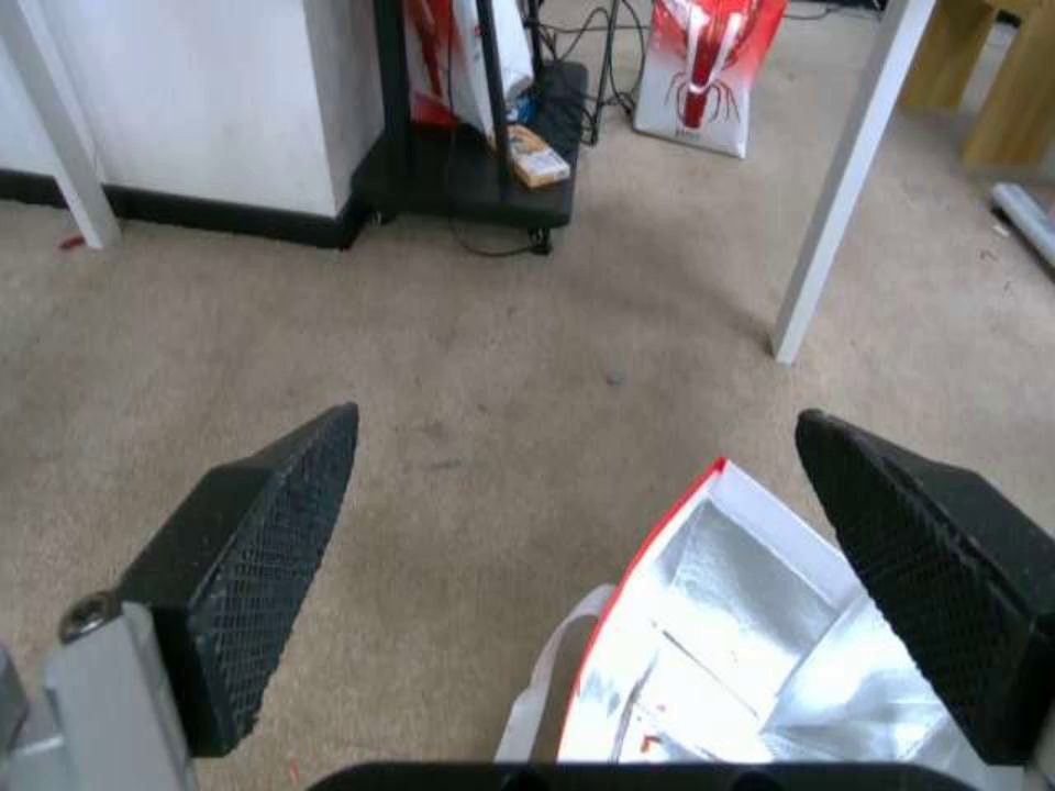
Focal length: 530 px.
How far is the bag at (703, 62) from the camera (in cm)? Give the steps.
Real size ≈ 25.3 cm
Endpoints: (649, 49), (754, 76)
Apparent size = sqrt((754 - 649)^2 + (76 - 49)^2) = 108 px
Depth = focal length * real size / apparent size = 530 * 25.3 / 108 = 124.2 cm
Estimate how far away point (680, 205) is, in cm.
117.8
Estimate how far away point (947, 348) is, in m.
0.92
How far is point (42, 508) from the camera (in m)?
0.62
